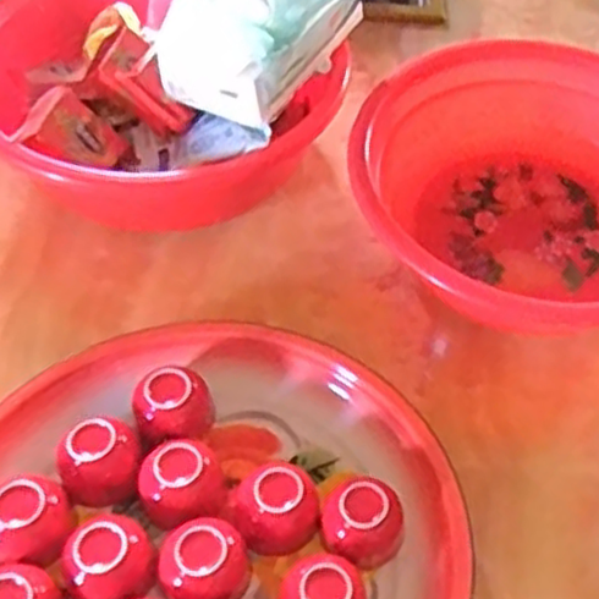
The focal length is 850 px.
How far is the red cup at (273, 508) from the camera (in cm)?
54.5
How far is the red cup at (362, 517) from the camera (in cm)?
54.7
